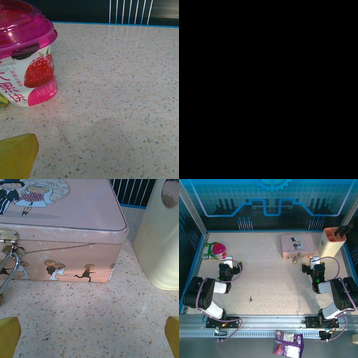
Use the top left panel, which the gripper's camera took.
fingers to the strawberry yoghurt cup at (21,59) how far
Report lengths in inches.
The gap between the jaw tips and the strawberry yoghurt cup at (21,59) is about 4.6in.
